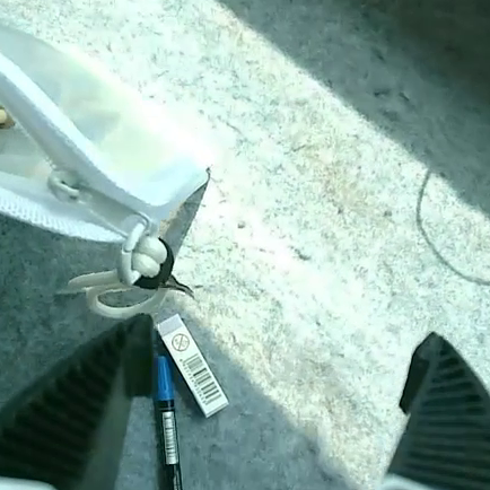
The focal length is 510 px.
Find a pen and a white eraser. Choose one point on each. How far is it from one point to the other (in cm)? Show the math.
Pen: pixel (166, 418), depth ≈ 28.7 cm
White eraser: pixel (193, 382), depth ≈ 28.6 cm
Offset in the image plane ≈ 2.5 cm
Depth offset = 28.7 - 28.6 = 0.1 cm
Straight-line distance = √(offset in the image plane² + depth offset²) = √(2.5² + 0.1²) = 2.5 cm
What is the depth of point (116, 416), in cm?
10.3
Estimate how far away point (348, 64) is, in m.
0.371
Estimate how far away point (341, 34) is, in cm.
37.8
